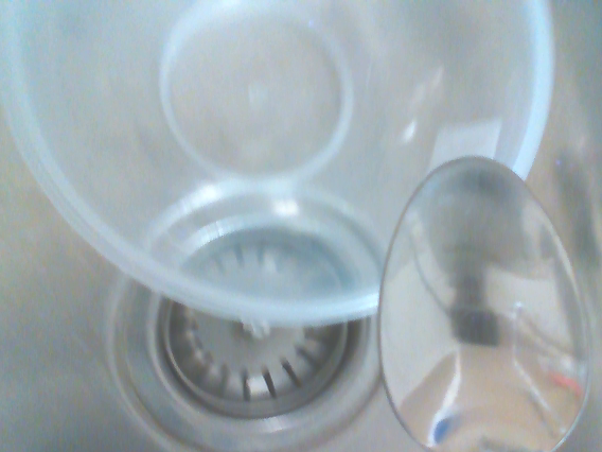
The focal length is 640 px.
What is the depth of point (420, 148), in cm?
27.1
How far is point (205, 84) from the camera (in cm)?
25.2
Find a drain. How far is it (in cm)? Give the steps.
Location: (244, 370)
Edges: (166, 355), (333, 375)
Span in pixels = √((333 - 166)² + (375 - 355)²) = 168 px
Physical span ≈ 6.9 cm
Depth = focal length · physical span / span in pixels = 640 · 6.9 / 168 = 26.3 cm
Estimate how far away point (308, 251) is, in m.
0.268
